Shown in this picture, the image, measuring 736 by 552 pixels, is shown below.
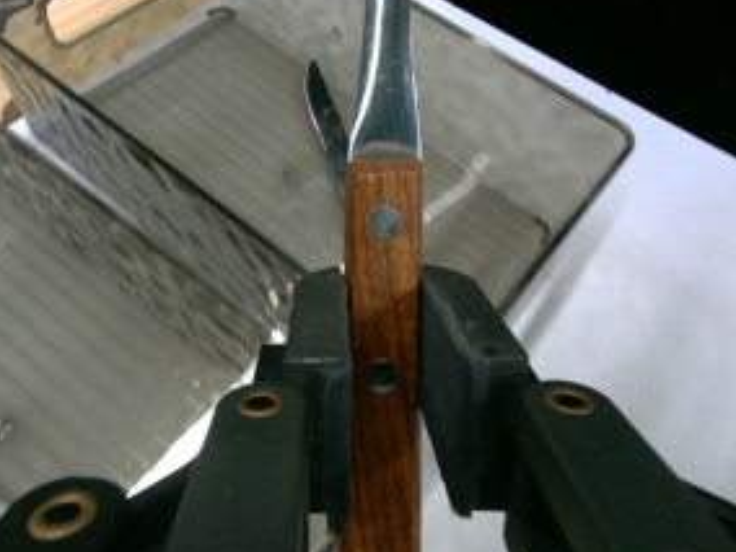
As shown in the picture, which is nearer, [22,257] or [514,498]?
[514,498]

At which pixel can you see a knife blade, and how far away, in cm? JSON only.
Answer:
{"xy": [322, 110], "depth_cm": 32.1}

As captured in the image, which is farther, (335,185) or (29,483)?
(335,185)

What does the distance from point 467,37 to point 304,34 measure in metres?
0.112

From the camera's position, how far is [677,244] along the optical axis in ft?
1.053

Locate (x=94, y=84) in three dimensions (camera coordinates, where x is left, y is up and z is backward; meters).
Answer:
(0.156, 0.110, -0.310)

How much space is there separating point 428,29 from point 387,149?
21.6 cm

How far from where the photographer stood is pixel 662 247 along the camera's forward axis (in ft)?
1.046

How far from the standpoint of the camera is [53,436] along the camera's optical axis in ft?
0.725

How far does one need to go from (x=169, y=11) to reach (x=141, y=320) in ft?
0.641

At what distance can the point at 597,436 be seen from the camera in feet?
0.207

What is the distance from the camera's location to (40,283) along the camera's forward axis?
0.829 ft

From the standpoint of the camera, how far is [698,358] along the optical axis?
0.944ft

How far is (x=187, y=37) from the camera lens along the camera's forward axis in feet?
1.122

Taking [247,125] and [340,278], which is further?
[247,125]

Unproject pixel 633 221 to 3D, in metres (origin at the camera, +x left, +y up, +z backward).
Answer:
(-0.149, 0.031, -0.325)

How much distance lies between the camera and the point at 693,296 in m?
0.306

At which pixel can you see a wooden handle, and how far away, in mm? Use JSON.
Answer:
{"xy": [384, 340], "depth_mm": 90}

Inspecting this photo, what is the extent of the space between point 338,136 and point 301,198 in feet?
0.143
